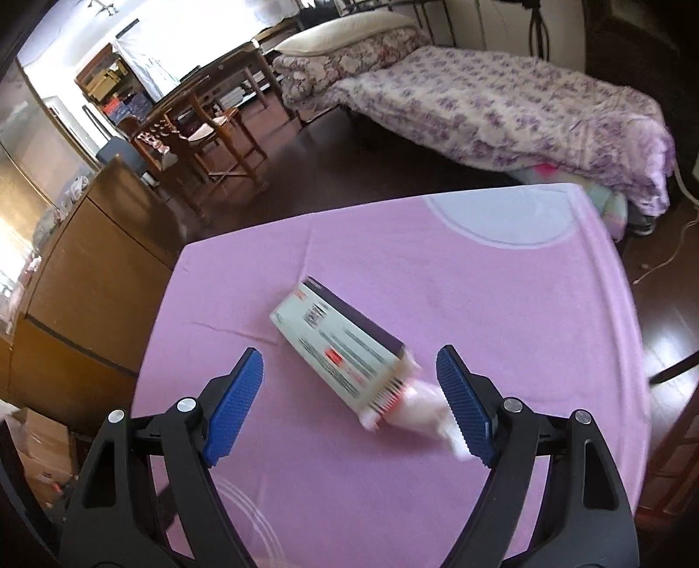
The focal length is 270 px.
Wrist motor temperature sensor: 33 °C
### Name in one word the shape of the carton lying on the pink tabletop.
Rectangular

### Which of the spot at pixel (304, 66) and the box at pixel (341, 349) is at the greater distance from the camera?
The spot at pixel (304, 66).

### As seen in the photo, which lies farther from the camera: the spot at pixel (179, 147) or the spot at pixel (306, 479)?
The spot at pixel (179, 147).

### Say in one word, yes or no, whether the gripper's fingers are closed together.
No

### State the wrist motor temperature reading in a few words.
33 °C

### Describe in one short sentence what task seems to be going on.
The gripper seems to be reaching for items on a table to pick one up.

